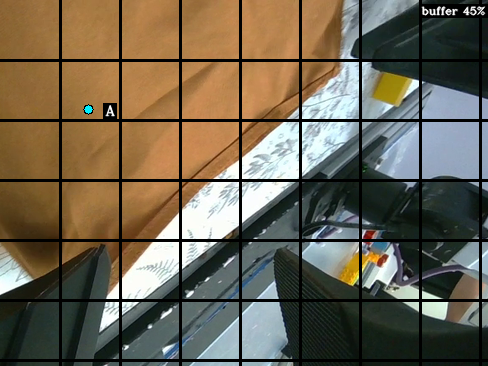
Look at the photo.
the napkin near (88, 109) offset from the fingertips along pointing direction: 0.036 metres.
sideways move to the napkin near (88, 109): Left 0.038 metres.
